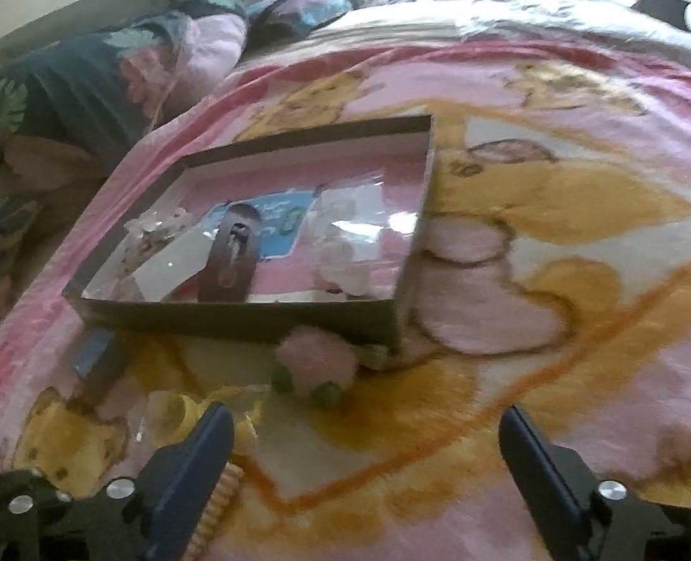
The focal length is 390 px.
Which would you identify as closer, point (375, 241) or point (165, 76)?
point (375, 241)

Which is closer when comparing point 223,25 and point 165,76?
point 165,76

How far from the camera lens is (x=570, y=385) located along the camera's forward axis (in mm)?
162

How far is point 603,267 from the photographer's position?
0.205 m

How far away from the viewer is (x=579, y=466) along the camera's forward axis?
7.4cm

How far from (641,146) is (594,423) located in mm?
303

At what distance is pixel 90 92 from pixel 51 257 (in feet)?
0.863

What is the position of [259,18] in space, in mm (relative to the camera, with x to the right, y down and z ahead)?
(-307, -910, 1100)

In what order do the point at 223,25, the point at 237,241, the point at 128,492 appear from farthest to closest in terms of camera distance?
the point at 223,25
the point at 237,241
the point at 128,492

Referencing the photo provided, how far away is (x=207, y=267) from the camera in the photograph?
0.253 m

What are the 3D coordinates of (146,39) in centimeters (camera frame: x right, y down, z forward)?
(-36.6, -44.6, 54.4)

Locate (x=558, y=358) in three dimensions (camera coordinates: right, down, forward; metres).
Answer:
(0.108, 0.039, 0.175)

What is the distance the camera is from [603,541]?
0.049 meters

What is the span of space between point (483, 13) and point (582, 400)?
1.119 m

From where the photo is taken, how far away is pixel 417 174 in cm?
31.7

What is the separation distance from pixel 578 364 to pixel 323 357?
0.129 metres

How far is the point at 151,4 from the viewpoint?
143.3 cm

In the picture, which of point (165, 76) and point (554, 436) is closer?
point (554, 436)

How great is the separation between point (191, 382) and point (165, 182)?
0.280 m

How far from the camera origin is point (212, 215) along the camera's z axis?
0.362 meters

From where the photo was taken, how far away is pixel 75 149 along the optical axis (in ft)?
1.619

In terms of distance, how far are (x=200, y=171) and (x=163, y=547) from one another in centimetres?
43.2

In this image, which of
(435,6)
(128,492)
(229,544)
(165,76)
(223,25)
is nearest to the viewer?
(128,492)
